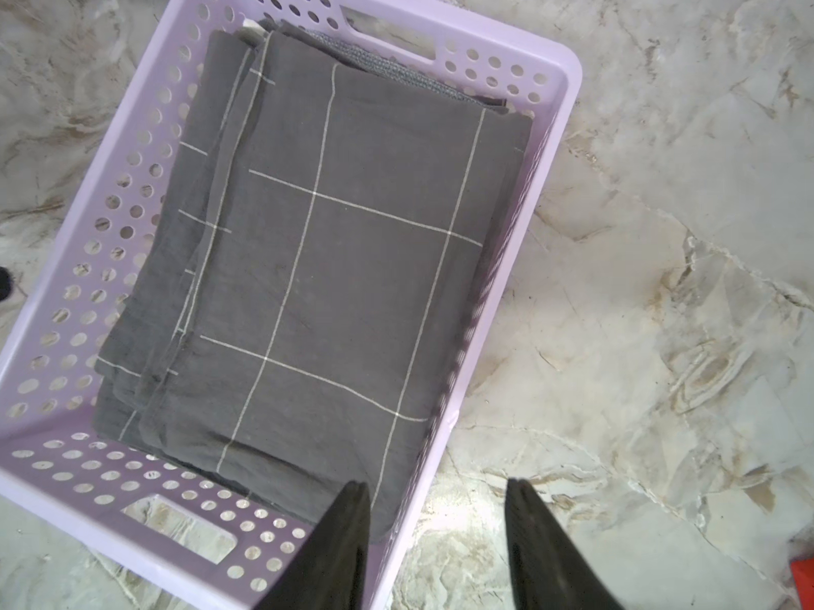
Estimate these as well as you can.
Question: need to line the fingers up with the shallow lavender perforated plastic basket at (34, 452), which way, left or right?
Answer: Left

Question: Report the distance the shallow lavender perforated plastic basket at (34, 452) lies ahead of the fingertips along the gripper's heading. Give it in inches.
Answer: 3.0 in

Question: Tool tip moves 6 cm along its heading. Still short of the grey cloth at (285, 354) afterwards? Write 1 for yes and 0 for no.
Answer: 1

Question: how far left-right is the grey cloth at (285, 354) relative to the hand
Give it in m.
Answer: Left 0.094 m

